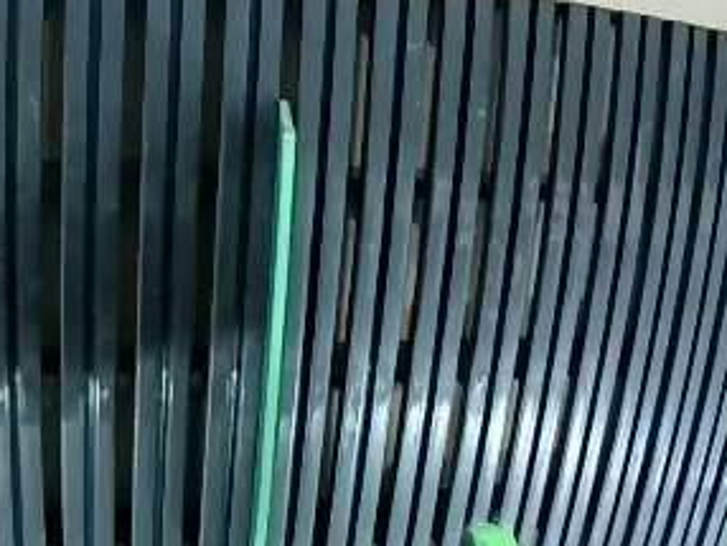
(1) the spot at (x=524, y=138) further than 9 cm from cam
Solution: Yes.
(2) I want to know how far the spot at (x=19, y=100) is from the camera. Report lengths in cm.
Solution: 16.3 cm.
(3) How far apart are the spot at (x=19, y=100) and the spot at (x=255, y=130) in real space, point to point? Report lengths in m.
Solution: 0.048 m.
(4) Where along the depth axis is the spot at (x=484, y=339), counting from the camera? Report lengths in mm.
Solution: 216 mm.
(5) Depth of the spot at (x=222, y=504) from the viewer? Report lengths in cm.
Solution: 20.3 cm.
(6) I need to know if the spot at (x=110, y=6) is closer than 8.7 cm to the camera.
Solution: No.
